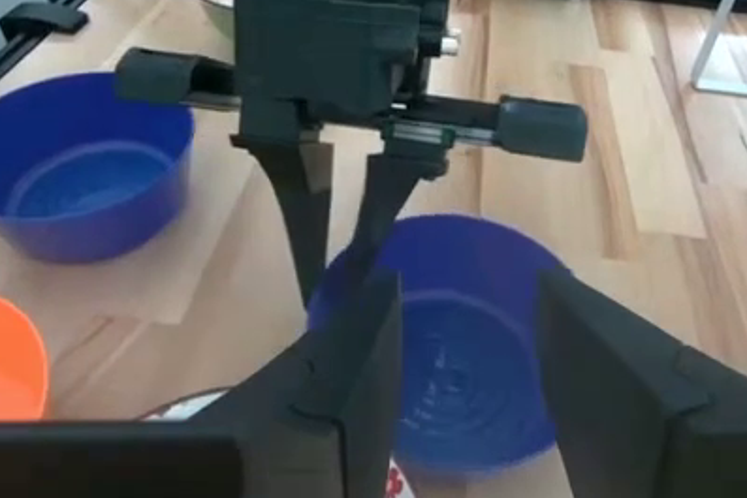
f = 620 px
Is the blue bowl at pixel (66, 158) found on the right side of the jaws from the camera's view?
No
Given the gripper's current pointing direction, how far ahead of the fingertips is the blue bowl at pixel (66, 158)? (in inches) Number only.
9.7
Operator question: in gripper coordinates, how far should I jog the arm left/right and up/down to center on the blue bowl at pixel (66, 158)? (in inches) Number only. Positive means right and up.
(-8.6, -2.1)
